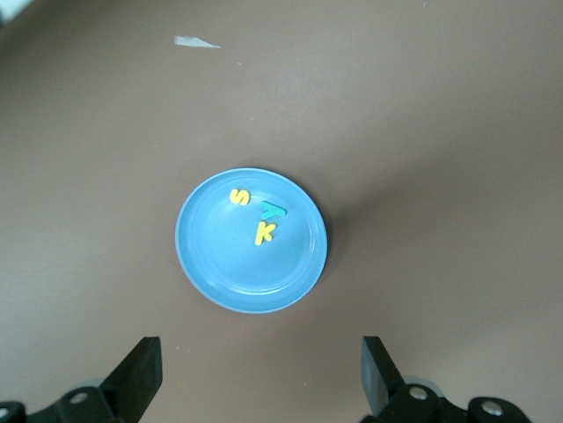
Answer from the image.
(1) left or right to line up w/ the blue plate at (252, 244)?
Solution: left
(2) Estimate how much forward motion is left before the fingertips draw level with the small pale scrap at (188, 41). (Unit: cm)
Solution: 26.6 cm
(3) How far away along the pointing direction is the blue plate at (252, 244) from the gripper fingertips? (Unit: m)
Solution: 0.293 m
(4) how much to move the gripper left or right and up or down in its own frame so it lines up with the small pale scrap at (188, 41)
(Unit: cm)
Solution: left by 10.5 cm, up by 24.8 cm
